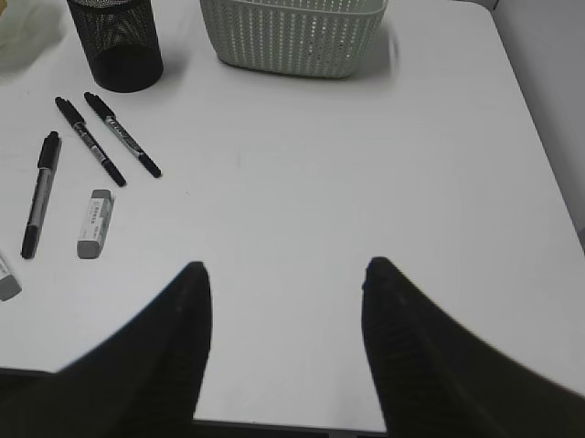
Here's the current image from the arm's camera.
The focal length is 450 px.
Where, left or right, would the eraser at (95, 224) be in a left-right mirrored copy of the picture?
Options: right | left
right
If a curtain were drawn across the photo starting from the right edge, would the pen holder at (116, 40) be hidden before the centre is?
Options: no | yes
no
